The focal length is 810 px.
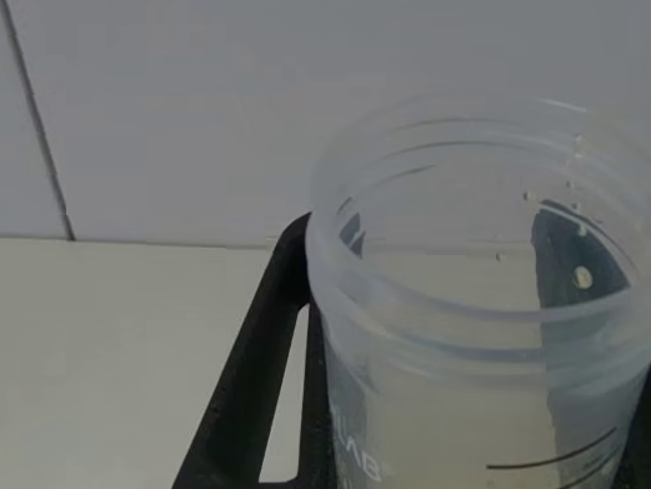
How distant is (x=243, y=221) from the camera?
1.408 feet

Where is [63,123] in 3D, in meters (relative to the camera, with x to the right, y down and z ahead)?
(-0.123, -0.057, 0.389)

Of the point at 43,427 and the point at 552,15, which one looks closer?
the point at 552,15

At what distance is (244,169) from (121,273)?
92mm

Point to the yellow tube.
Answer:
(494, 365)

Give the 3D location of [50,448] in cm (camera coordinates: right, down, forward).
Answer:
(-12.1, 9.0, 36.4)

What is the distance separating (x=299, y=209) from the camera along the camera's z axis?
41.9 cm

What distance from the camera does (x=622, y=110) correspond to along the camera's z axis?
36.1 cm

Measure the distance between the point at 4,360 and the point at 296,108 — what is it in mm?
185

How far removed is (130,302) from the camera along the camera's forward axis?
42.2 centimetres

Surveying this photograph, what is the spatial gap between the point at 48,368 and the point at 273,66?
0.588 feet

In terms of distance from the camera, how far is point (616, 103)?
1.178ft

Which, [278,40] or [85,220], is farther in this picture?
[85,220]

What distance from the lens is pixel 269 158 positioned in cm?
39.6

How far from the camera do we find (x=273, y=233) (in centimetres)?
43.4

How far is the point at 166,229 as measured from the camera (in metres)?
0.44
